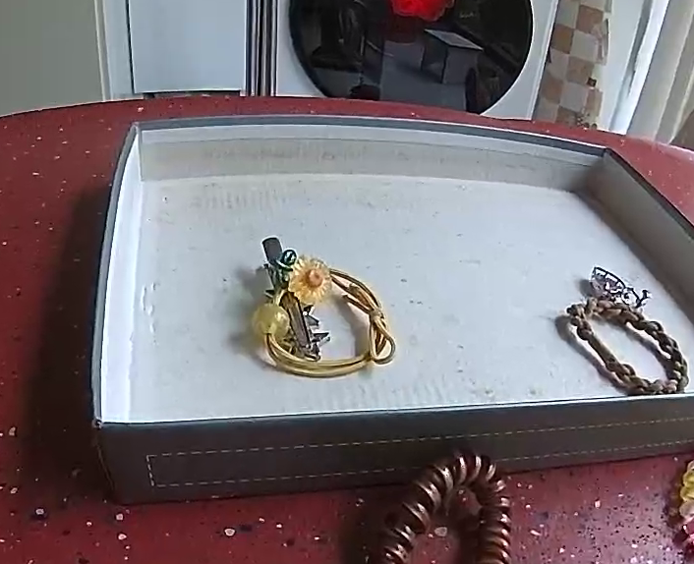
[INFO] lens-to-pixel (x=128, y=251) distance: 0.25 m
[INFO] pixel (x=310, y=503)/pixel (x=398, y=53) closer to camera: pixel (x=310, y=503)
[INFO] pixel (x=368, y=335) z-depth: 0.23 m
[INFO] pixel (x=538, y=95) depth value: 1.33 m
